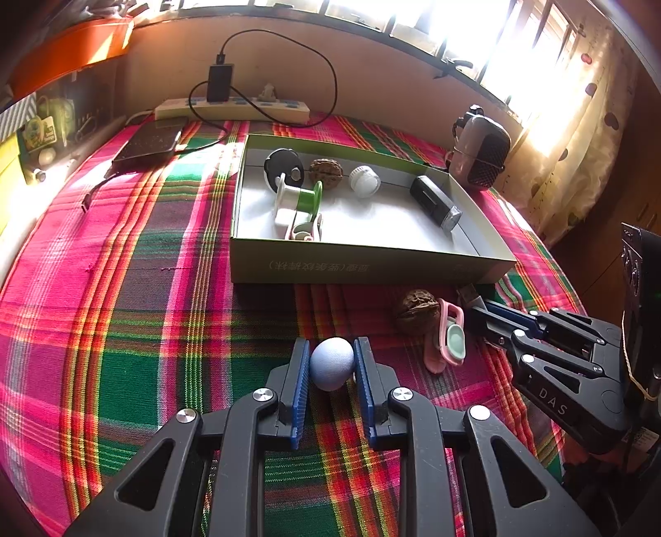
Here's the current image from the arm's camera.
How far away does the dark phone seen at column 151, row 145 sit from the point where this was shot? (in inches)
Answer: 8.0in
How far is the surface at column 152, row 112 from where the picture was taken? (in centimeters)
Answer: 28.4cm
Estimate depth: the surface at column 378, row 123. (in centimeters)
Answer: 49.6cm
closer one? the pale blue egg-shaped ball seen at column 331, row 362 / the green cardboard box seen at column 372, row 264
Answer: The pale blue egg-shaped ball
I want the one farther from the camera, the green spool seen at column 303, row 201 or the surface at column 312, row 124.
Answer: The surface at column 312, row 124
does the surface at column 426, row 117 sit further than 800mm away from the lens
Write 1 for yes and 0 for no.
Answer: 0
